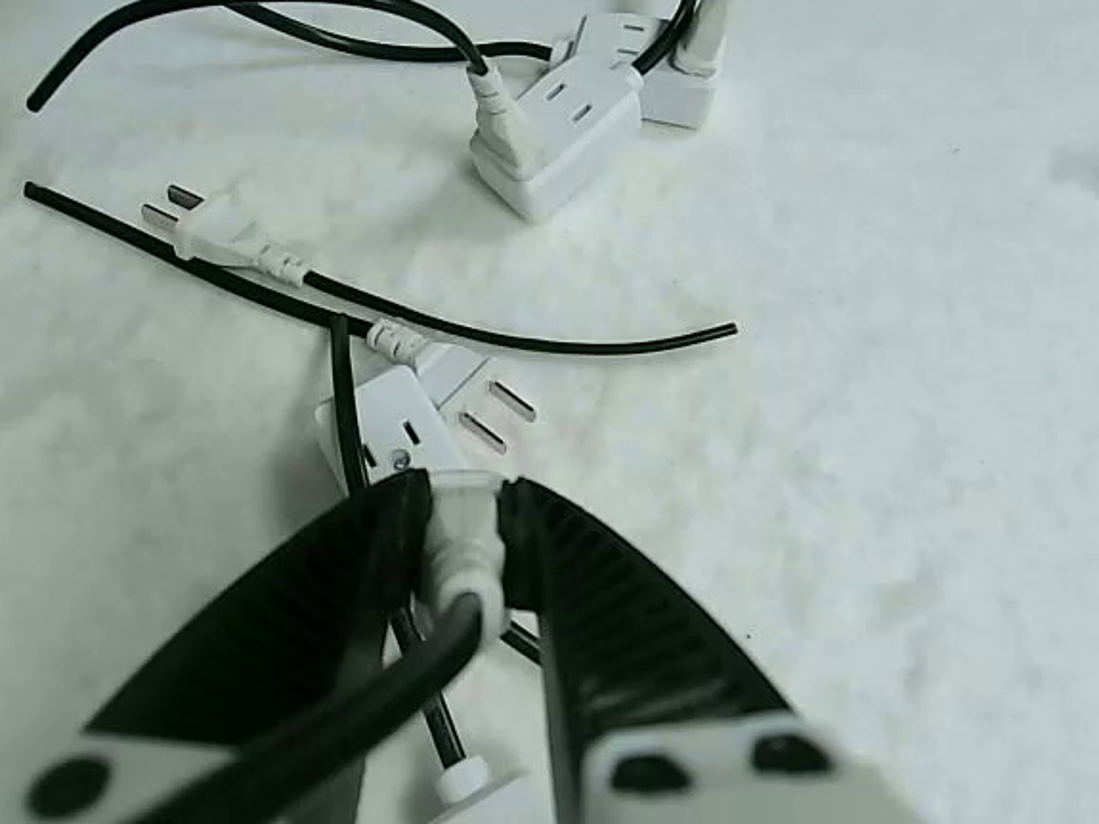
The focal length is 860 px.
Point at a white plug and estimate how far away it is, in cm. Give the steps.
Location: (455, 561)
Endpoints: (422, 562), (502, 559)
Size in the image = sqrt((502 - 422)^2 + (562 - 559)^2) = 80 px
True size ≈ 1.2 cm
Distance = focal length * true size / size in the image = 860 * 1.2 / 80 = 12.9 cm
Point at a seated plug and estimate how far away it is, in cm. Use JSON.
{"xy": [492, 98], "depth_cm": 23.0}
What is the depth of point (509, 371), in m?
0.245
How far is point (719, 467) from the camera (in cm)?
23.1
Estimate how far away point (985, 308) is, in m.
0.255
